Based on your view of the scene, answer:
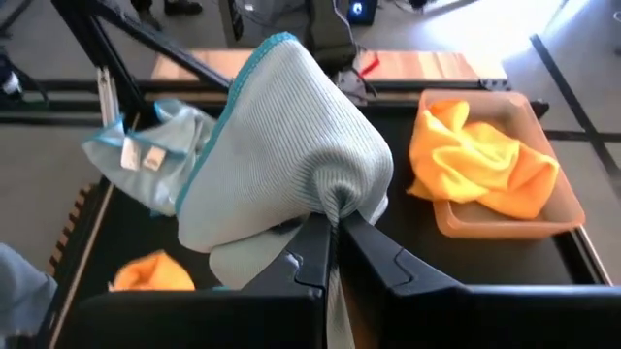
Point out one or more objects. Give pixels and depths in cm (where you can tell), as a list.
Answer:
- white tag (129, 153): 51.8 cm
- pale blue towel (281, 145): 9.9 cm
- tan basket (543, 218)

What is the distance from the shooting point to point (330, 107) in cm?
9.9

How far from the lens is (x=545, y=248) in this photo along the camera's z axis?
18.70 inches

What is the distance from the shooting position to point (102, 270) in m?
0.449

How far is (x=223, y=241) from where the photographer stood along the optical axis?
0.423ft

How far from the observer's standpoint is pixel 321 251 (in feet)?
0.243

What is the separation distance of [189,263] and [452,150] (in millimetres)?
416

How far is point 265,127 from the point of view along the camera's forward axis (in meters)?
0.106

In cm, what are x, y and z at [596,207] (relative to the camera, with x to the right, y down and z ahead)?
(134.1, 16.9, 146.2)

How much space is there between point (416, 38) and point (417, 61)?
169.2 cm

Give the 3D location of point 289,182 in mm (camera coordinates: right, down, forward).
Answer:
(-6, 3, 96)

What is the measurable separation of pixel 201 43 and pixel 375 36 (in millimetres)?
1157

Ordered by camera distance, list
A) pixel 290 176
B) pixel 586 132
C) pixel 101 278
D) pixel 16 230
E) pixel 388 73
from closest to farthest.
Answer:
pixel 290 176
pixel 101 278
pixel 388 73
pixel 16 230
pixel 586 132

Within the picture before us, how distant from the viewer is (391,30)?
2.218 m

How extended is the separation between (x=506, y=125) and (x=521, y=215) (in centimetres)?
19.1

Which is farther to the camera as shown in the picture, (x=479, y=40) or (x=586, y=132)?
(x=479, y=40)

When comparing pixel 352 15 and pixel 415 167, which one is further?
pixel 352 15

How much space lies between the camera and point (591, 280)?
439 mm
